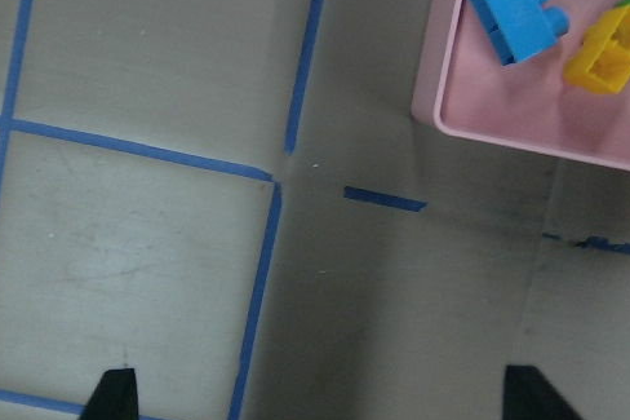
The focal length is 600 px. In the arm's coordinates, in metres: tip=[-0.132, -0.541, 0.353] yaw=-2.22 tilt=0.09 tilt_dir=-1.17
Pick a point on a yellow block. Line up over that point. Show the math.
Yellow block: pixel (604, 62)
Going straight down, the gripper lands at: (276, 210)
Offset right in the image ≈ 0.265 m
Offset up in the image ≈ 0.119 m
Image right, in the arm's axes = (cos(yaw), sin(yaw)) = (cos(-2.22), sin(-2.22)) = (-0.605, -0.797)
Image up, in the arm's axes = (-sin(yaw), cos(yaw)) = (0.797, -0.605)
Move = offset right * image right + offset up * image up = 0.265 * (-0.605, -0.797) + 0.119 * (0.797, -0.605) = (-0.065, -0.283) m
Goal = tip + move = (-0.132, -0.541) + (-0.065, -0.283) = (-0.197, -0.824) m
Length of the move = sqrt((-0.065)^2 + (-0.283)^2) = 0.290 m
Lined up before the move (within 0.02 m)? 0.290 >= 0.02, so no
